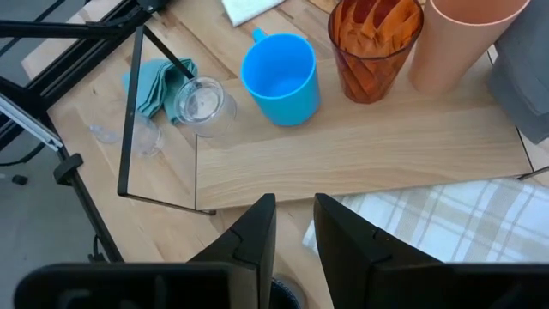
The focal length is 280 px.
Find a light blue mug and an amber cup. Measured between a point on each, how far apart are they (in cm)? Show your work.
Light blue mug: pixel (279, 77), depth ≈ 38.6 cm
Amber cup: pixel (373, 47), depth ≈ 34.9 cm
Offset in the image plane ≈ 12.1 cm
Depth offset = 38.6 − 34.9 = 3.7 cm
Total distance = √(offset in the image plane² + depth offset²) = √(12.1² + 3.7²) = 12.7 cm
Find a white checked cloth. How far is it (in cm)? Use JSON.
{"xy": [446, 232], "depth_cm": 32.3}
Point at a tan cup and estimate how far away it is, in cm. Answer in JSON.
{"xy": [459, 43], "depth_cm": 25.6}
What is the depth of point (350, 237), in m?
0.073
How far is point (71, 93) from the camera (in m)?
0.581
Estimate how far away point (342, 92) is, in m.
0.385
